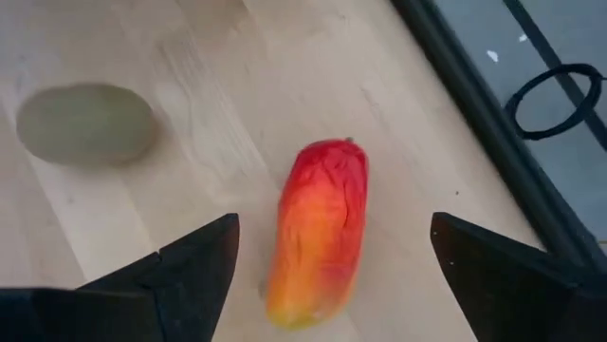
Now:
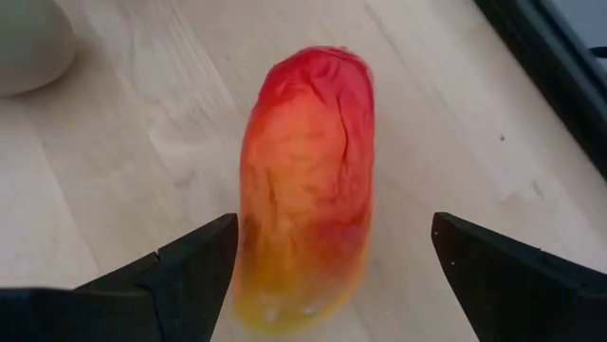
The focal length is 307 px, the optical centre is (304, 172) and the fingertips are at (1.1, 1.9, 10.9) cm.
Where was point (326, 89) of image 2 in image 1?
[337, 178]
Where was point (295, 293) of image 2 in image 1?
[308, 305]
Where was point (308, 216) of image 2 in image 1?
[320, 261]
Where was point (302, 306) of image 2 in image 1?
[311, 313]
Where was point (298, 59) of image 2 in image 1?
[318, 151]
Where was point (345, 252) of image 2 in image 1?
[341, 283]
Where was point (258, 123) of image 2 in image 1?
[291, 197]
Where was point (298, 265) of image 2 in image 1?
[311, 289]
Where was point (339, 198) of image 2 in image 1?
[339, 251]
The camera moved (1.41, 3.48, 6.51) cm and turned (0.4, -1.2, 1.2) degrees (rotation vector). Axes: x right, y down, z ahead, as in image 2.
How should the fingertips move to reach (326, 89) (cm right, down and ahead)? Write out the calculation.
Same point in image 1: (337, 178)
Lens distortion: small
Corrected for the turn = (337, 178) rotated by (-0.4, 1.2, -1.2) degrees = (344, 179)
Disparity in y = 179 - 89 = 90 px
Pixels from centre = 179 - 172 = 7 px
Depth = (focal length · move down - pixels from centre · move ahead) / disparity = (307 · 3.48 - 7 · 6.51) / 90 = (1068.36 - 45.57) / 90 = 1022.79 / 90 = 11.4 cm
Right of the camera = (x - centre x) · depth / focal length = (326 - 304) · 11.4 / 307 = 0.8 cm
Down from the camera = (y - centre y) · depth / focal length = (89 - 172) · 11.4 / 307 = -3.1 cm
Offset = (right, down, depth) - fingertips = (0.8, -3.1, 11.4) - (1.1, 1.9, 10.9) = (-0.3, -5.0, 0.5) cm
Between the fingers? no
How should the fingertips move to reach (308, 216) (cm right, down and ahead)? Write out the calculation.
Same point in image 1: (320, 261)
Lens distortion: small
Corrected for the turn = (320, 261) rotated by (-0.4, 1.2, -1.2) degrees = (328, 263)
Disparity in y = 263 - 216 = 47 px
Pixels from centre = 263 - 172 = 91 px
Depth = (focal length · move down - pixels from centre · move ahead) / disparity = (307 · 3.48 - 91 · 6.51) / 47 = (1068.36 - 592.41) / 47 = 475.95 / 47 = 10.1 cm
Right of the camera = (x - centre x) · depth / focal length = (308 - 304) · 10.1 / 307 = 0.1 cm
Down from the camera = (y - centre y) · depth / focal length = (216 - 172) · 10.1 / 307 = 1.4 cm
Offset = (right, down, depth) - fingertips = (0.1, 1.4, 10.1) - (1.1, 1.9, 10.9) = (-1.0, -0.5, -0.8) cm
Between the fingers? yes
